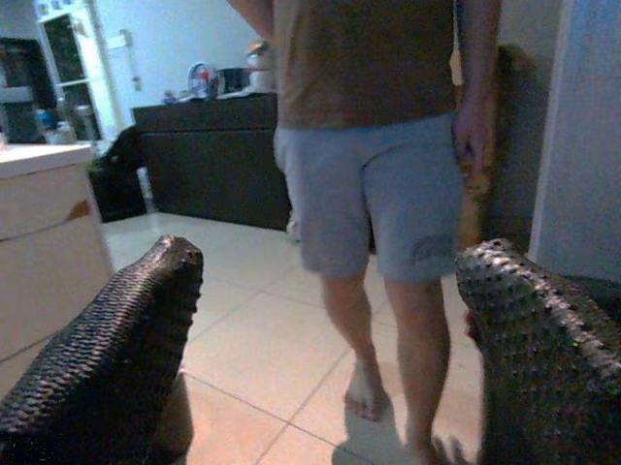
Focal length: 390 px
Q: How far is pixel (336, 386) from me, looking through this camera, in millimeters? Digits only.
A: 1150
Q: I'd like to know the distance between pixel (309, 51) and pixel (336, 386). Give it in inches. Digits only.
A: 35.7
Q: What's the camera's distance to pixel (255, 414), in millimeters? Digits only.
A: 1077
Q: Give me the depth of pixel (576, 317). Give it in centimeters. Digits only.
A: 6.7
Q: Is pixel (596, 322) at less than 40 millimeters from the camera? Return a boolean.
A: false
